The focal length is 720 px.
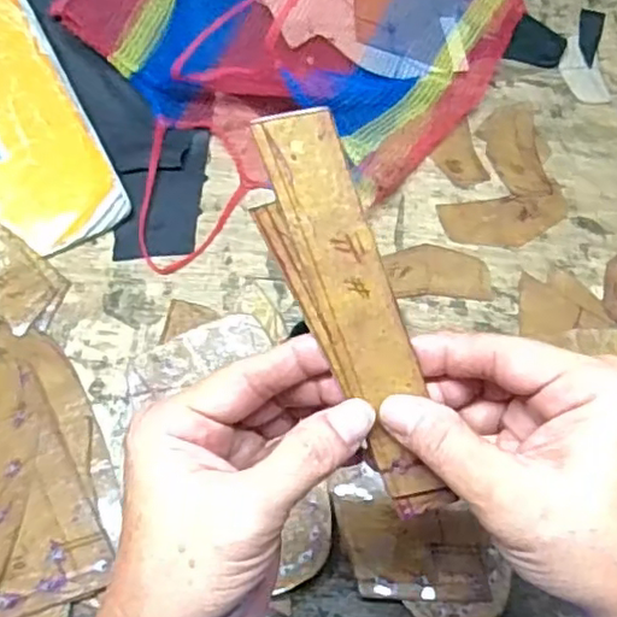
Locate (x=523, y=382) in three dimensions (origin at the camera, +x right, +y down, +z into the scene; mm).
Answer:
(69, 24, 228)

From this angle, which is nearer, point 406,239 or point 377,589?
point 377,589

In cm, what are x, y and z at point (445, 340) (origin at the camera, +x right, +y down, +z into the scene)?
(4.6, 1.1, 24.1)

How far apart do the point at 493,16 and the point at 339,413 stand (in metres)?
0.41

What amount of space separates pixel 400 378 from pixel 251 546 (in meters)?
0.07

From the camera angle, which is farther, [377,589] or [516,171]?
[516,171]

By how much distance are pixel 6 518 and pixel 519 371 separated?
0.32 meters

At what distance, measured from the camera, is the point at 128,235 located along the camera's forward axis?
0.50 meters

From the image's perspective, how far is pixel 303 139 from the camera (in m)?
0.23

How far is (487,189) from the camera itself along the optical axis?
0.50m

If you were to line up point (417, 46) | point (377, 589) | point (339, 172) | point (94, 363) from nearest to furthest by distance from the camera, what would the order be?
point (339, 172)
point (377, 589)
point (94, 363)
point (417, 46)

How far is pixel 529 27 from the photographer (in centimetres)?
55.0

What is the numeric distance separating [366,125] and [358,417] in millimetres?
295

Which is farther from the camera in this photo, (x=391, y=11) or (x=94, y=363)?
(x=391, y=11)

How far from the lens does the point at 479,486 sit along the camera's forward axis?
0.714 ft

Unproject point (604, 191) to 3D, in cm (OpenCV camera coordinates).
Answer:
(21.0, -8.3, 50.1)

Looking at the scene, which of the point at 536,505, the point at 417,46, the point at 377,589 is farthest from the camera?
the point at 417,46

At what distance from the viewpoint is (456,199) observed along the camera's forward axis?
500 millimetres

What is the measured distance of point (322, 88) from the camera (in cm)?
49.8

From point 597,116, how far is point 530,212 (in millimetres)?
102

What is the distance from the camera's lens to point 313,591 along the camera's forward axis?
1.326 feet

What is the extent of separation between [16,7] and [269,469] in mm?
409

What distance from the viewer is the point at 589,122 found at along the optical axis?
526 millimetres
